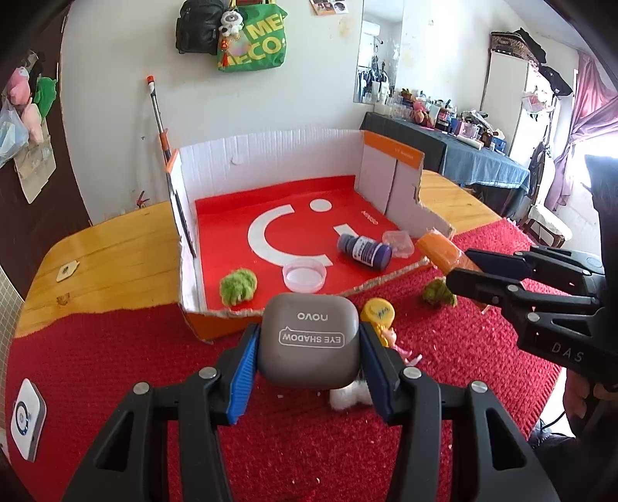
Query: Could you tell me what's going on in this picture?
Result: A black gripper holds a small rounded case in front of an open box on a table, with other small items around it and a second gripper reaching in from the right.
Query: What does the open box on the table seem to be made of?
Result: Cardboard
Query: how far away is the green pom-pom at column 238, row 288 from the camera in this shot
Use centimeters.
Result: 19.3 centimeters
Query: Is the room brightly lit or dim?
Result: Brightly lit
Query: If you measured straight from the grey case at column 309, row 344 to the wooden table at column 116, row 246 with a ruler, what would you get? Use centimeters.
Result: 34.7 centimeters
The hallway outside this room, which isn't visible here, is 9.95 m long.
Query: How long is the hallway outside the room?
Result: The hallway is 9.95 m long.
